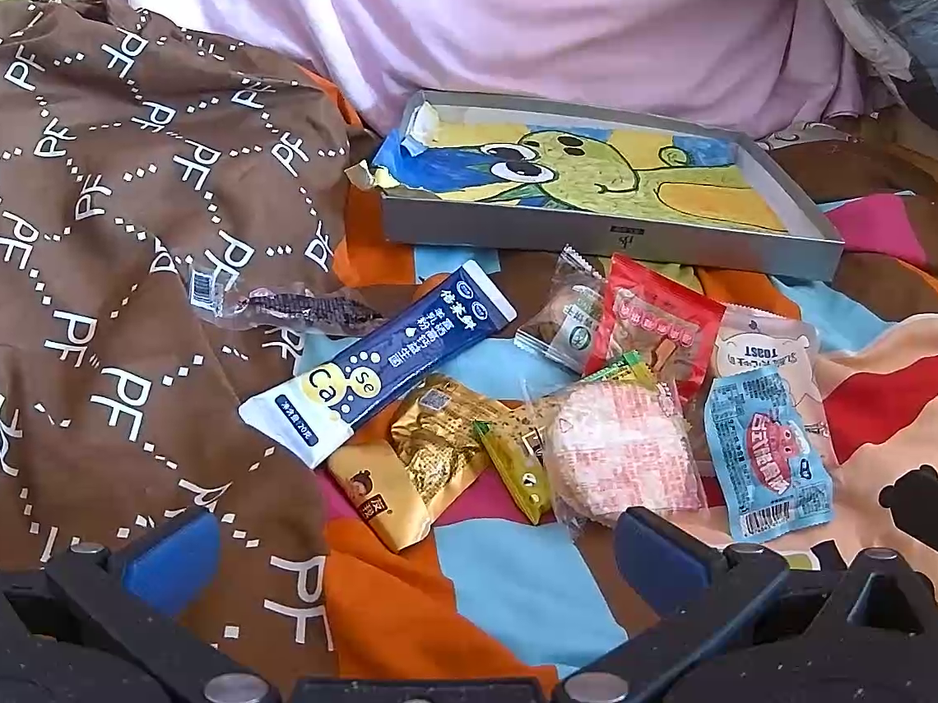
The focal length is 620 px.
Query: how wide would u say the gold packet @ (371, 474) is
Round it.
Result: ~3 centimeters
